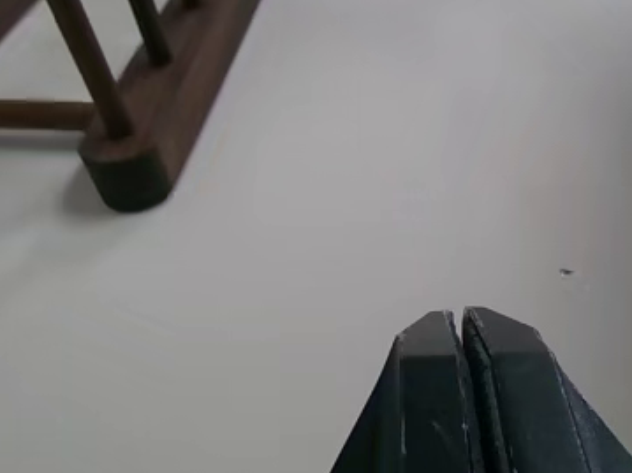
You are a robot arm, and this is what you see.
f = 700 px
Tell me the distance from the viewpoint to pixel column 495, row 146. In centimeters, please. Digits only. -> 21.2
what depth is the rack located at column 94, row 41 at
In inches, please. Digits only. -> 7.4
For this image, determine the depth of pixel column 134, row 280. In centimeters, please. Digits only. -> 19.2
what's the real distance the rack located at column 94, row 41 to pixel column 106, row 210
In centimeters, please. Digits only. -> 5.0
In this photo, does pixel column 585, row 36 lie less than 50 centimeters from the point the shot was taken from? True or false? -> True.
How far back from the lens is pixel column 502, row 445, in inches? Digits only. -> 2.6
